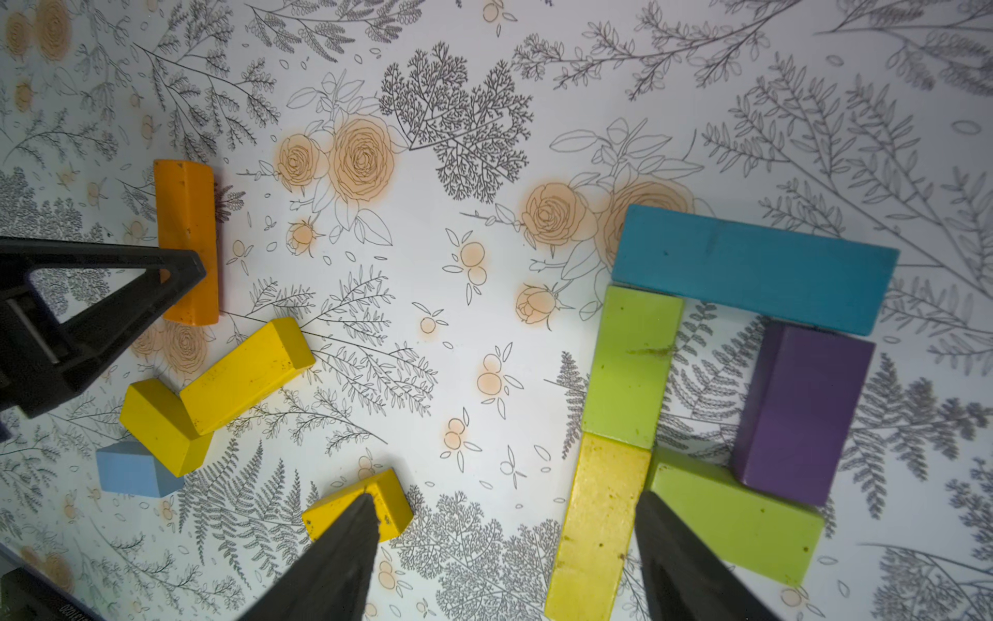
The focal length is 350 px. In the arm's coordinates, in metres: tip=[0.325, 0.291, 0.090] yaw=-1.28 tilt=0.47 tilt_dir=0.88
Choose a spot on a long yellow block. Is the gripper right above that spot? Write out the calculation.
Long yellow block: at (596, 526)
Going straight down, the gripper lands at: (546, 412)
Error right in the picture: about 0.024 m
Error up in the picture: about -0.041 m
Picture right, in the arm's axes = (cos(yaw), sin(yaw)) = (cos(-1.28), sin(-1.28)) = (0.287, -0.958)
Picture up, in the arm's axes = (-sin(yaw), cos(yaw)) = (0.958, 0.287)
Move = error right * picture right + error up * picture up = 0.024 * (0.287, -0.958) + (-0.041) * (0.958, 0.287) = (-0.032, -0.035) m
New position = tip + move = (0.325, 0.291) + (-0.032, -0.035) = (0.293, 0.256) m
Length of the move = sqrt((-0.032)^2 + (-0.035)^2) = 0.047 m
Lined up (within 0.02 m)? 0.047 >= 0.02, so no
